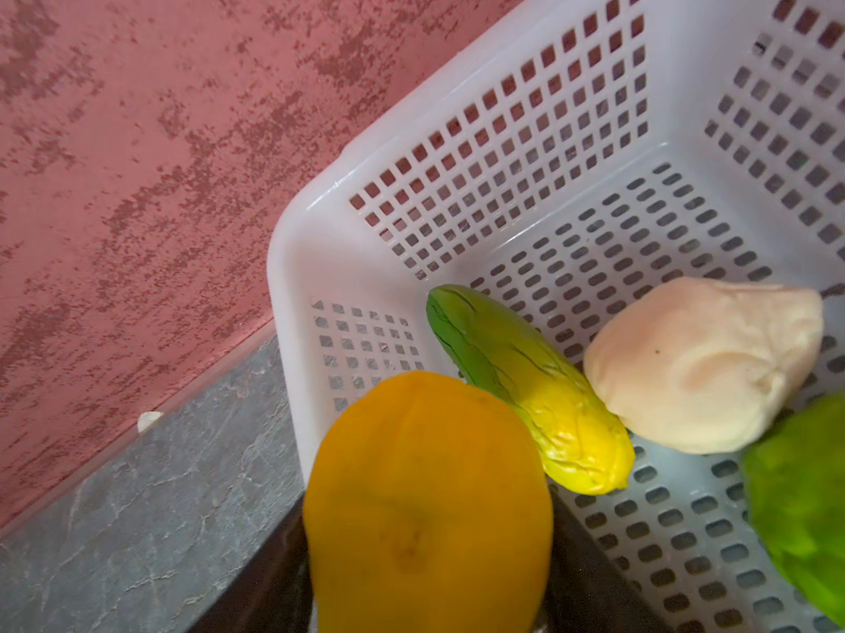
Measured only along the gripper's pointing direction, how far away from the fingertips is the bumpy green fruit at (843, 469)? 1.1 cm
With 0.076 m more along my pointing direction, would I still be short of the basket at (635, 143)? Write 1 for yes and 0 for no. 1
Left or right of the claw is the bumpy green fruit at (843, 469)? right
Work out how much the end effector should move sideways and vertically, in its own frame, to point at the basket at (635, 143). 13.1 cm to the right, then 7.4 cm up
